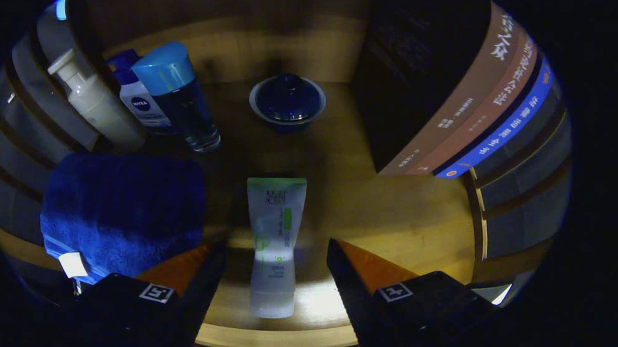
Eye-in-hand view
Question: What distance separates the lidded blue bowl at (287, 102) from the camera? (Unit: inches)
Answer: Approximately 6.6 in.

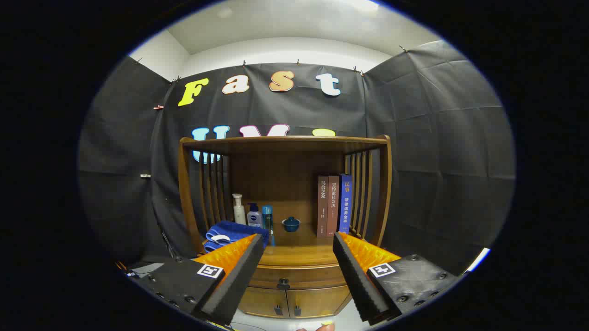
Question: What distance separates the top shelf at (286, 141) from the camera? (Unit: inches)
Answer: Approximately 13.7 in.

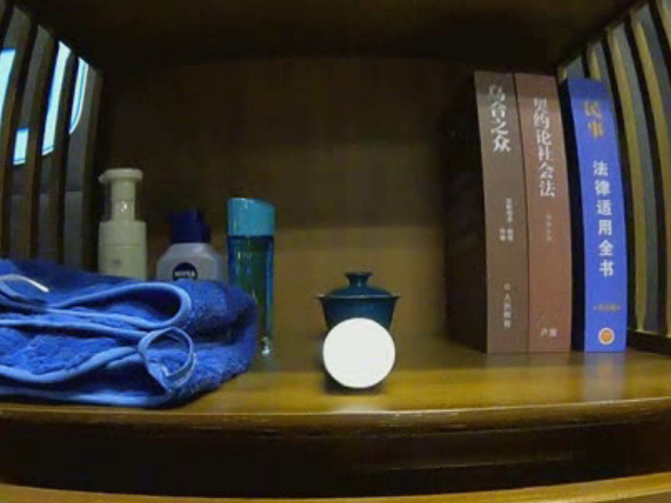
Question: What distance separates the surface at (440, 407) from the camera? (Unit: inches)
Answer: Approximately 8.8 in.

